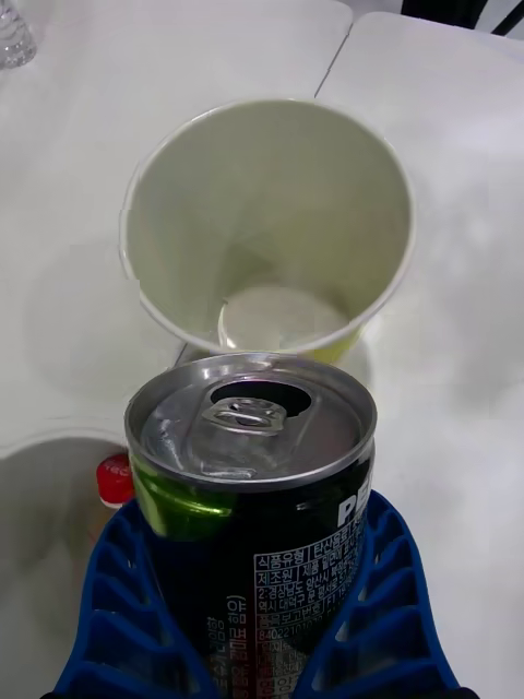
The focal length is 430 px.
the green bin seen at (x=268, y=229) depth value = 18.0 inches
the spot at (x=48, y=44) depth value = 26.9 inches
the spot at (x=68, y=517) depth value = 14.6 inches
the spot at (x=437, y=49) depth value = 23.5 inches
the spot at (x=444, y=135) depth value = 21.9 inches
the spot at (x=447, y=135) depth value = 21.9 inches
